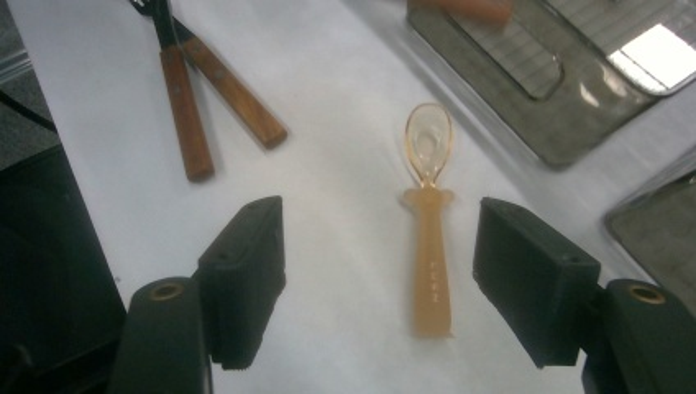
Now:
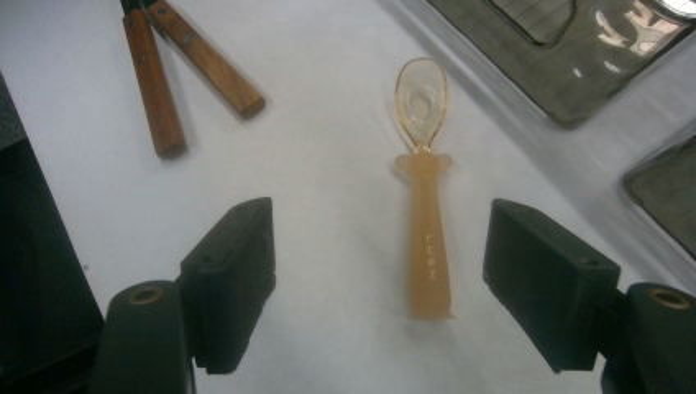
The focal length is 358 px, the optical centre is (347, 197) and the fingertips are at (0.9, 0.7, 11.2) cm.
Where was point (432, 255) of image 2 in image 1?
[435, 280]
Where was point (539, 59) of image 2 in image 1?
[532, 109]
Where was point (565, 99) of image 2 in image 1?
[554, 145]
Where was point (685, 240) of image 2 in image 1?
[657, 276]
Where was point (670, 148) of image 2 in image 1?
[645, 193]
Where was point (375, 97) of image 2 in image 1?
[386, 134]
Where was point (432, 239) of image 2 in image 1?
[436, 266]
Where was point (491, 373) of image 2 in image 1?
[485, 388]
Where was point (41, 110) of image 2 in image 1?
[80, 131]
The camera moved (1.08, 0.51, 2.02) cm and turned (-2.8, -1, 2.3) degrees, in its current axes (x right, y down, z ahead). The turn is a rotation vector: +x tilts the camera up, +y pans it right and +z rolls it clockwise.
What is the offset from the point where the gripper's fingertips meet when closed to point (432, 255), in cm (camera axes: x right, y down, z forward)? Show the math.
Same point in image 1: (435, 280)
Lens distortion: small
Corrected for the turn = (435, 280) rotated by (2.8, 1, -2.3) degrees = (444, 258)
Parallax in x = 444 − 432 = 12 px
Pixels from centre = 444 − 347 = 97 px
Depth = (focal length × move right − pixels from centre × move ahead) ÷ parallax = (358 × 1.08 − 97 × 2.02) ÷ 12 = (386.64 − 195.94) ÷ 12 = 190.7 ÷ 12 = 15.9 cm
Right of the camera = (x − centre x) × depth ÷ focal length = (432 − 347) × 15.9 ÷ 358 = 3.8 cm
Down from the camera = (y − centre y) × depth ÷ focal length = (255 − 197) × 15.9 ÷ 358 = 2.6 cm
From the fingertips = (right, down, depth) − fingertips = (3.8, 2.6, 15.9) − (0.9, 0.7, 11.2) = (2.9, 1.9, 4.7) cm
Between the fingers? no
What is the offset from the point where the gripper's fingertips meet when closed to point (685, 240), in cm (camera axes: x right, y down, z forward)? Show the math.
Same point in image 1: (657, 276)
Lens distortion: small
Corrected for the turn = (657, 276) rotated by (2.8, 1, -2.3) degrees = (668, 246)
Parallax in x = 668 − 685 = -17 px
Pixels from centre = 668 − 347 = 321 px
Depth = (focal length × move right − pixels from centre × move ahead) ÷ parallax = (358 × 1.08 − 321 × 2.02) ÷ (-17) = (386.64 − 648.42) ÷ (-17) = -261.78 ÷ (-17) = 15.4 cm
Right of the camera ≈ 14.7 cm
Down from the camera ≈ 1.9 cm
From the fingertips = (right, down, depth) − fingertips = (14.7, 1.9, 15.4) − (0.9, 0.7, 11.2) = (13.8, 1.2, 4.2) cm
Between the fingers? no
